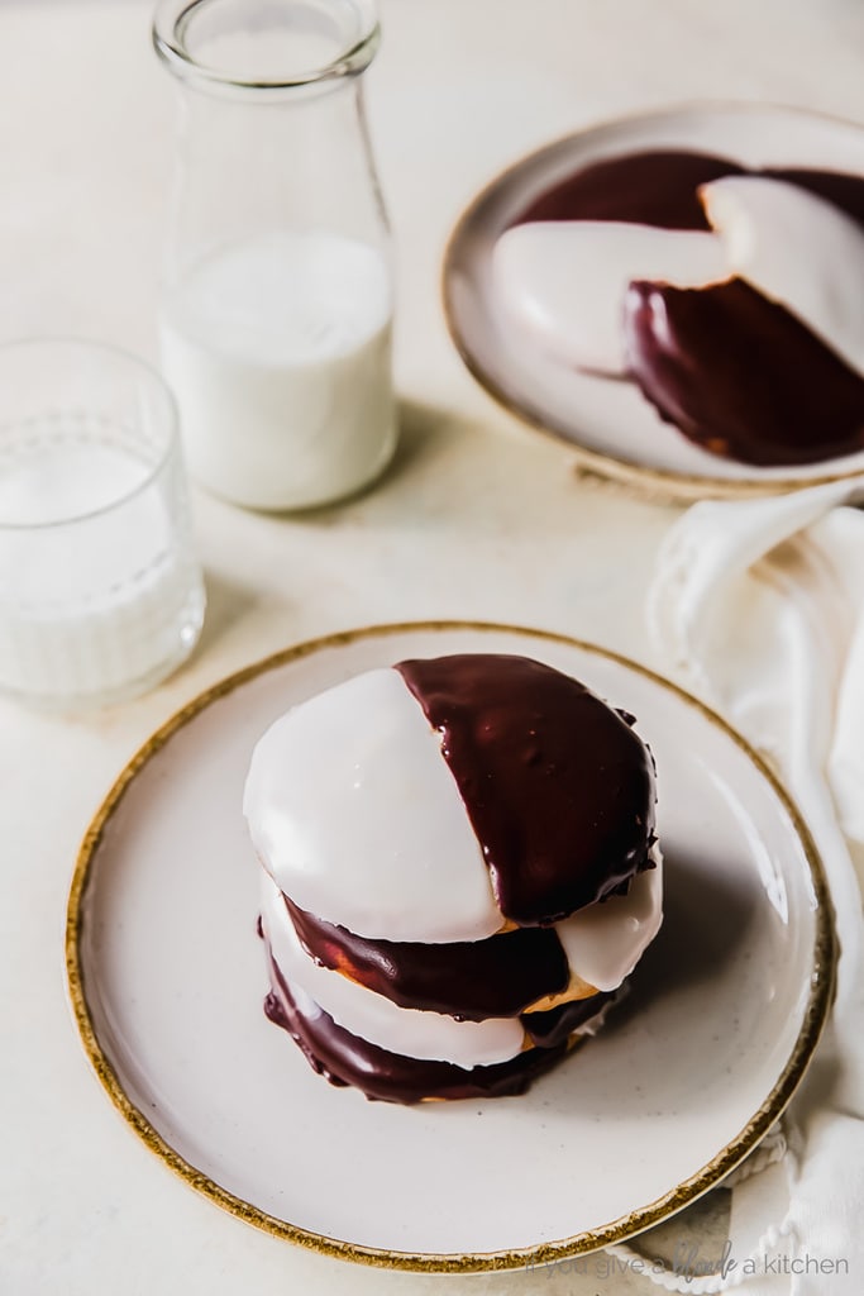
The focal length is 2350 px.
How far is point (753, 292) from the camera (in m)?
0.800
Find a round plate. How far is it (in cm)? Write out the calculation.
Pixel: (456, 1152)
Opposite edges: (72, 976), (824, 1018)
Size in pixels = √((824 - 72)² + (1018 - 976)²) = 753 px
Actual size ≈ 20.0 cm
Depth = focal length × actual size / size in pixels = 2350 × 20.0 / 753 = 62.4 cm
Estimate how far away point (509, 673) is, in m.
0.612
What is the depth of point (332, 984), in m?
0.604
